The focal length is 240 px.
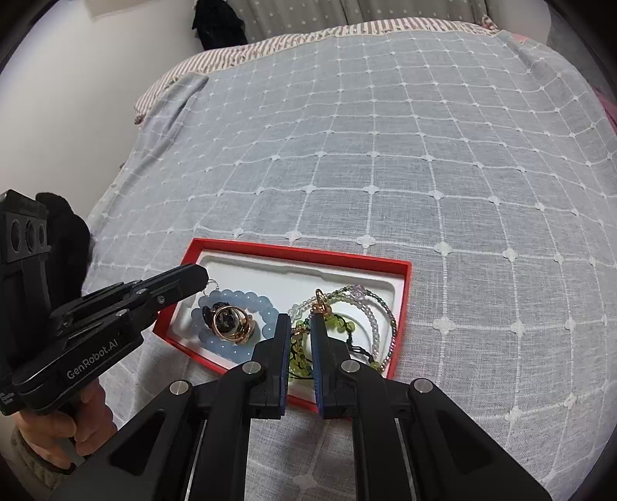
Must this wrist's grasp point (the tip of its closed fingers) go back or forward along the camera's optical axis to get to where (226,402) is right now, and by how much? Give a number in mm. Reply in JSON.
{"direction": "back", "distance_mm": 69}

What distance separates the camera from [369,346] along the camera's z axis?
5.09 inches

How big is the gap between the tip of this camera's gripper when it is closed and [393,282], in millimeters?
60

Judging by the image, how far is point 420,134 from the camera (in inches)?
11.31

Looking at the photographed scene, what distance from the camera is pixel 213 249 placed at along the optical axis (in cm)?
20.2

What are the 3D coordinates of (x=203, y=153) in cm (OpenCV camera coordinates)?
(-21.9, -23.8, 45.9)

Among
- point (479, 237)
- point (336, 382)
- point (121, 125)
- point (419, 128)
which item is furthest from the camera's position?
point (121, 125)

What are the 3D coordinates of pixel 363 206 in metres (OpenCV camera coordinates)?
(0.065, -0.056, 0.237)

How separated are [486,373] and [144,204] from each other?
61.2cm

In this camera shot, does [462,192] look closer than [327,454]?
No

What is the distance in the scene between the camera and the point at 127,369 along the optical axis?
21.1 cm

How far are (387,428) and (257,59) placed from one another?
0.936 m

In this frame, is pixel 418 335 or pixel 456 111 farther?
pixel 456 111

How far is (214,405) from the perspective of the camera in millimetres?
58

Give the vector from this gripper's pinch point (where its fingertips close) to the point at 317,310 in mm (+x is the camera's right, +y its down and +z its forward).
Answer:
(9, -5, 18)

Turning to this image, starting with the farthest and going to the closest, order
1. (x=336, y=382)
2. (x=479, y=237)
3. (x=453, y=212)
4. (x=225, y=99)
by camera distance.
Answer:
(x=225, y=99) → (x=453, y=212) → (x=479, y=237) → (x=336, y=382)

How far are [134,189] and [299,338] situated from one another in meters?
0.640

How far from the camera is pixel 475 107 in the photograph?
28.6 centimetres

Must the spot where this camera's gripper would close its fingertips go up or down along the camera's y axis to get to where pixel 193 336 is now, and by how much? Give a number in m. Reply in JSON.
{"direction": "down", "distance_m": 0.024}

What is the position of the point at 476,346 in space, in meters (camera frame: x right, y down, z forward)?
(0.131, 0.064, 0.133)

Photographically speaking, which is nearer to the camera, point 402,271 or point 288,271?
point 402,271

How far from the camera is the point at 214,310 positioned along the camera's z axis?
0.531 feet

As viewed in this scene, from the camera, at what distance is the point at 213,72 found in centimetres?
63.9

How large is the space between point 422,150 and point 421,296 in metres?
0.213

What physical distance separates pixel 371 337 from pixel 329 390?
0.070 m

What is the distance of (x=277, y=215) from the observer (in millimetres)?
266

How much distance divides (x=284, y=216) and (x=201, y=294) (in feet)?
0.412
